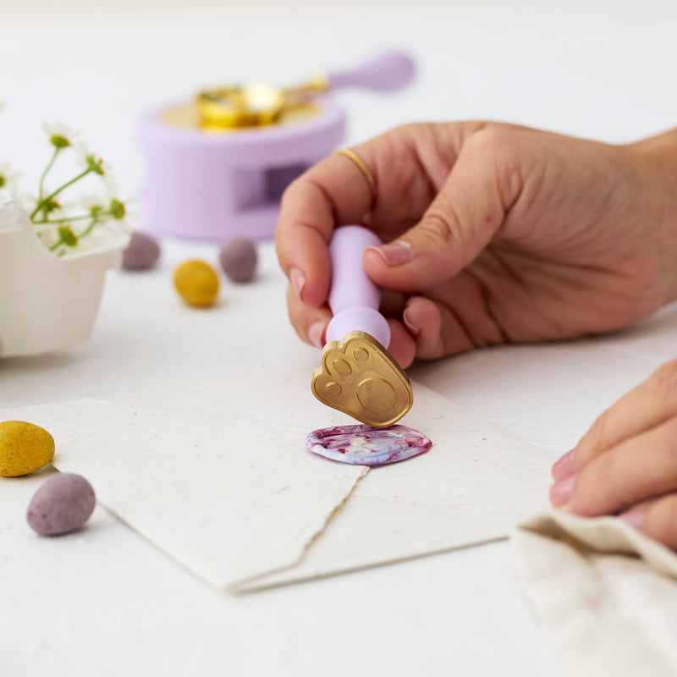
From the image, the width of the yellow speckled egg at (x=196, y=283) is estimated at 1.7 centimetres.
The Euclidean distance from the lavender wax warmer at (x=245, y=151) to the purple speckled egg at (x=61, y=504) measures 25.8 centimetres.
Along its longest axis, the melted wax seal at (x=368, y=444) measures 3.3 centimetres.
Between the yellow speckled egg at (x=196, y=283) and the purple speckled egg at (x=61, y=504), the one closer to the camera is the purple speckled egg.
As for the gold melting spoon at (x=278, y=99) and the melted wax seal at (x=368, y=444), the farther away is the gold melting spoon.
